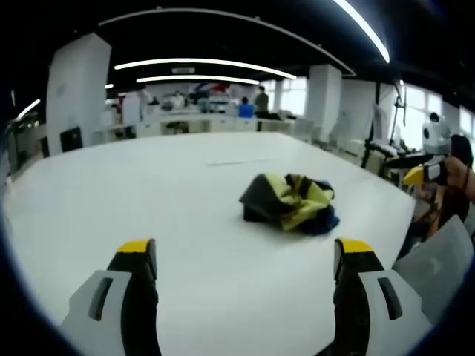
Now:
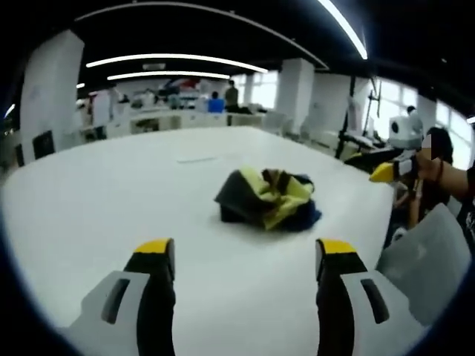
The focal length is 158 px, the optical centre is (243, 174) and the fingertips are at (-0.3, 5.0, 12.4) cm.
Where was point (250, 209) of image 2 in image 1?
[271, 210]
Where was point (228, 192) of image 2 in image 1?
[252, 193]
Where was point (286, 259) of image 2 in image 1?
[300, 260]
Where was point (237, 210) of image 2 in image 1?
[259, 210]
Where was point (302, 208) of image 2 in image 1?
[321, 213]
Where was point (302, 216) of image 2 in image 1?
[320, 220]
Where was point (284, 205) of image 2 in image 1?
[303, 208]
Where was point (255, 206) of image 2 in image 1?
[276, 208]
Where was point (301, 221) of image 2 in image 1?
[319, 226]
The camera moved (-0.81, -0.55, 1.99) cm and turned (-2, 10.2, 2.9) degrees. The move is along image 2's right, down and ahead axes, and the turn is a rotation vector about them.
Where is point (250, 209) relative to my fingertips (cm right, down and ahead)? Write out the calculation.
In image 1: (271, 210)
Lens distortion: small
With the camera's turn undone = (271, 210) rotated by (2, -10.2, -2.9) degrees = (244, 203)
Parallax in x = 244 - 250 = -6 px, too small to triangulate
Depth by eye ≈ 25.5 cm
Right of the camera ≈ 1.1 cm
Down from the camera ≈ 5.8 cm
From the fingertips = (right, down, depth) - fingertips = (1.1, 5.8, 25.5) - (-0.3, 5.0, 12.4) = (1.4, 0.8, 13.1) cm
Between the fingers? no
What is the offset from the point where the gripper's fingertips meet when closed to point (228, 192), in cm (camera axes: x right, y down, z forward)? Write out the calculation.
In image 1: (252, 193)
Lens distortion: small
With the camera's turn undone = (252, 193) rotated by (2, -10.2, -2.9) degrees = (225, 188)
Parallax in y = 188 - 192 = -4 px, too small to triangulate
Depth by eye ≈ 27.4 cm
Right of the camera = (x - centre x) · depth / focal length = (228 - 243) · 27.4 / 158 = -2.6 cm
Down from the camera = (y - centre y) · depth / focal length = (192 - 174) · 27.4 / 158 = 3.1 cm
From the fingertips = (right, down, depth) - fingertips = (-2.6, 3.1, 27.4) - (-0.3, 5.0, 12.4) = (-2.3, -1.9, 15.0) cm
Between the fingers? no
